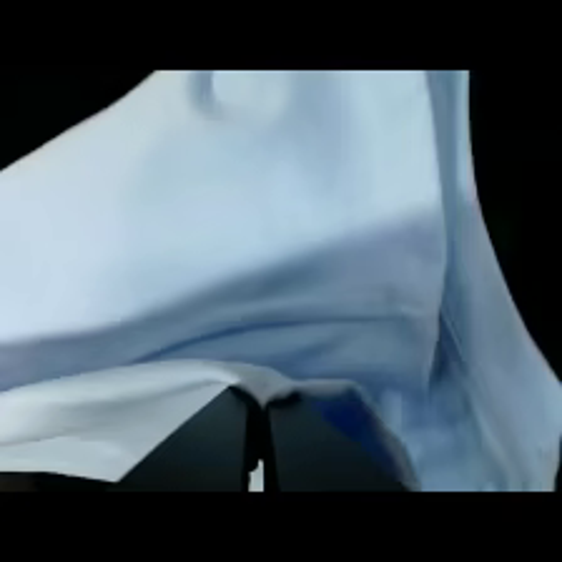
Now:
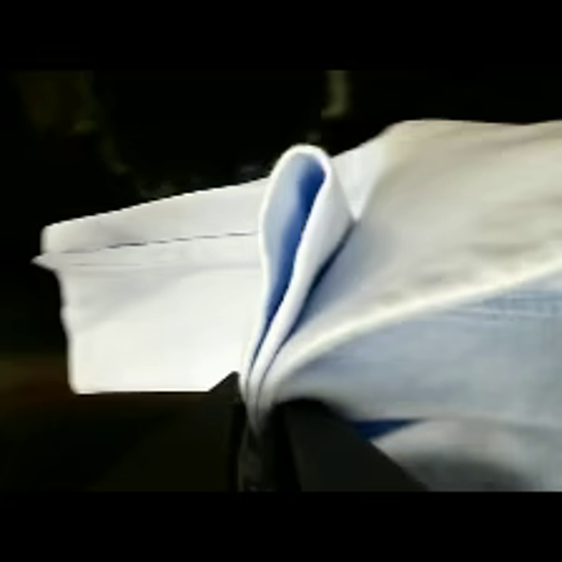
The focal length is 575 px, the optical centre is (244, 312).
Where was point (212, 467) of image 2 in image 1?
on the gripper
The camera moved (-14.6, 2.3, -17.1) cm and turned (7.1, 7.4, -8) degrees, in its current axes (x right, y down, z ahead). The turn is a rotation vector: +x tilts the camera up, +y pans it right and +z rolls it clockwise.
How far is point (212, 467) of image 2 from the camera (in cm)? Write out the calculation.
In image 1: it moves with the camera, so can't triangulate
Estimated depth ≈ 12.8 cm
